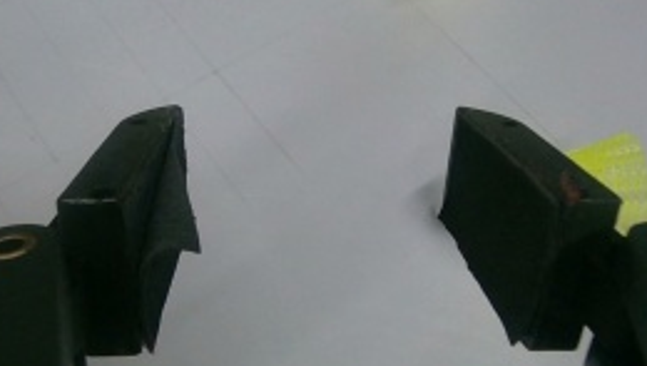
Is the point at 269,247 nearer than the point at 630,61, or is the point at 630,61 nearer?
the point at 269,247

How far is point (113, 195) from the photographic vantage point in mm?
75

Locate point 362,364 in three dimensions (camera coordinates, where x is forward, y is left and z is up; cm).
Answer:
(22.7, -1.6, -7.6)

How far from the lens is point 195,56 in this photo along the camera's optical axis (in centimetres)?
28.2

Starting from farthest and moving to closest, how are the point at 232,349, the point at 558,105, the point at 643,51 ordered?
1. the point at 643,51
2. the point at 558,105
3. the point at 232,349

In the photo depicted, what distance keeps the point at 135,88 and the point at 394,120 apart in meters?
0.13

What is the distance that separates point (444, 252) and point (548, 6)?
0.17 meters

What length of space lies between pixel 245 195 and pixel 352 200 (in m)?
0.05

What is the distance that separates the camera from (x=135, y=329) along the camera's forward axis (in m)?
0.08

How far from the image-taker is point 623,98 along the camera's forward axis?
0.31 meters

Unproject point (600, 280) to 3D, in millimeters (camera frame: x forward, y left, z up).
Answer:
(81, -40, -14)

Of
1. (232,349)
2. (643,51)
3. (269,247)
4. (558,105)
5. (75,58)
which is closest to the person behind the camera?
(232,349)

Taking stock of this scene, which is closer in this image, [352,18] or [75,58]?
[75,58]

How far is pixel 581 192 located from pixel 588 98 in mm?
253

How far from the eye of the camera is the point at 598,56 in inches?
12.50

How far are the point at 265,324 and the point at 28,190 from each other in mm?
124

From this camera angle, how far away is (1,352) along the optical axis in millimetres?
56

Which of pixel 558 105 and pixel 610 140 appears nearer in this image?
pixel 610 140

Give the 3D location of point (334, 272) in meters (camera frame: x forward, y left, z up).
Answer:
(0.242, -0.005, -0.040)

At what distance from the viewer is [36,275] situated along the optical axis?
67 millimetres

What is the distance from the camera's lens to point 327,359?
22.6cm

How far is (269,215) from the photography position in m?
0.25

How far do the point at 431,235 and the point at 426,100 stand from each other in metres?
0.07
